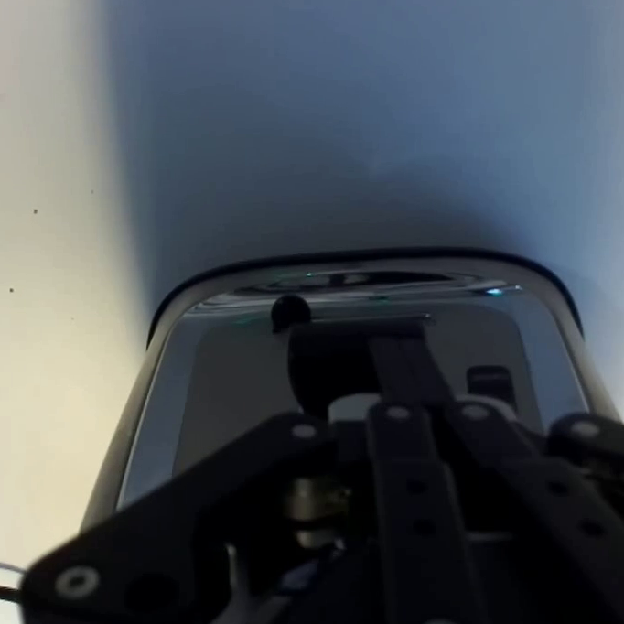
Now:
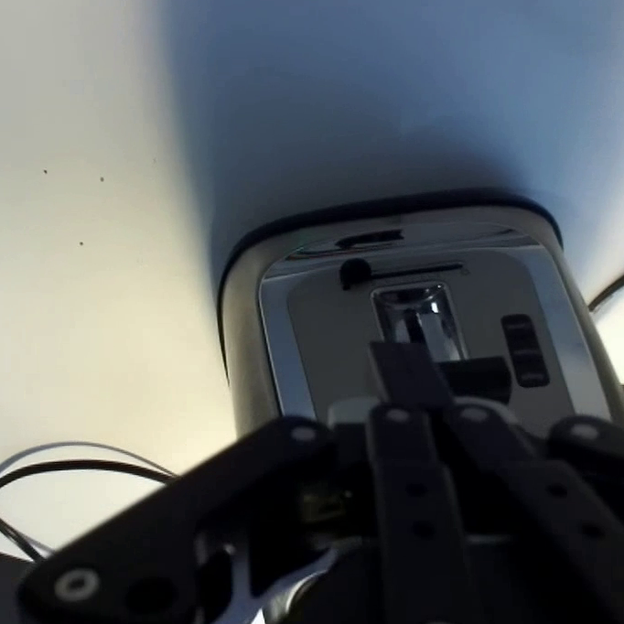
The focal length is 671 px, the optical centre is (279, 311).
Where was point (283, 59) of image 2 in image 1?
[230, 73]
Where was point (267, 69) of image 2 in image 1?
[213, 85]
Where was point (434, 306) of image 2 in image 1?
hidden
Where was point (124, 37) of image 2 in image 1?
[61, 39]
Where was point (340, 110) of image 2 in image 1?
[297, 139]
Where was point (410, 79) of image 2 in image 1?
[376, 104]
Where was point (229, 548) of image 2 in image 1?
on the gripper
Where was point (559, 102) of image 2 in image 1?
[562, 143]
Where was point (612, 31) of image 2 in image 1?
[618, 53]
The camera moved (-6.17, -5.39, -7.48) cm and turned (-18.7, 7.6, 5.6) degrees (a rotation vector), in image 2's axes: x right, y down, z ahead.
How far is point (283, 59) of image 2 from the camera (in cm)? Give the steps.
In image 1: (230, 73)
Lens distortion: small
Corrected for the turn = (230, 73) rotated by (18.7, -7.6, -5.6) degrees = (78, -215)
Disparity in y = -215 - 59 = -274 px
Pixels from centre = -215 - 311 = -526 px
Depth = (focal length * move down - pixels from centre * move ahead) / disparity = (671 * (-5.39) - (-526) * (-7.48)) / (-274) = (-3616.69 - 3934.48) / (-274) = -7551.17 / (-274) = 27.6 cm
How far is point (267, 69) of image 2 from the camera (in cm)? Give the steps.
In image 1: (213, 85)
Lens distortion: small
Corrected for the turn = (213, 85) rotated by (18.7, -7.6, -5.6) degrees = (60, -197)
Disparity in y = -197 - 69 = -266 px
Pixels from centre = -197 - 311 = -508 px
Depth = (focal length * move down - pixels from centre * move ahead) / disparity = (671 * (-5.39) - (-508) * (-7.48)) / (-266) = (-3616.69 - 3799.84) / (-266) = -7416.53 / (-266) = 27.9 cm
